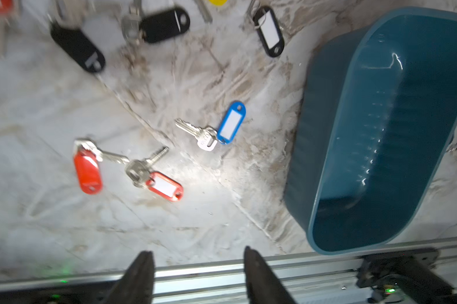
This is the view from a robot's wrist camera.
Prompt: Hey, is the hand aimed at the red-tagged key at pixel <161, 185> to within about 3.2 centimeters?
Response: nope

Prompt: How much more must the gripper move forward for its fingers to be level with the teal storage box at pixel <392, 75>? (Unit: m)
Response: Looks like 0.200 meters.

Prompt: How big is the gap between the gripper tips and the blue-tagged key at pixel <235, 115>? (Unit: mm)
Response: Estimated at 158 millimeters.

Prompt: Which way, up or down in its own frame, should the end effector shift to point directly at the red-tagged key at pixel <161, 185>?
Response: Go down.

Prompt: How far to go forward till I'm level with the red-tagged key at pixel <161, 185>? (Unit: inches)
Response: Looks like 4.9 inches.

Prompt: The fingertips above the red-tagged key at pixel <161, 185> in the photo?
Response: Nope.

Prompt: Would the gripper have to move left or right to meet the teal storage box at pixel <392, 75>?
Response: Right, that's it.

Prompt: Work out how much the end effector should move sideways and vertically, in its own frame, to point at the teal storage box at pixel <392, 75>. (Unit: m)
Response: Move 0.244 meters right and 0.055 meters up.

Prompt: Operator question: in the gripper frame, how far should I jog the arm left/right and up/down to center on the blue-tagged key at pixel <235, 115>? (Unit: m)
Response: It's 0.039 meters right and 0.020 meters up.

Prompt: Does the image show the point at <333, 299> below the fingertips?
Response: Yep.

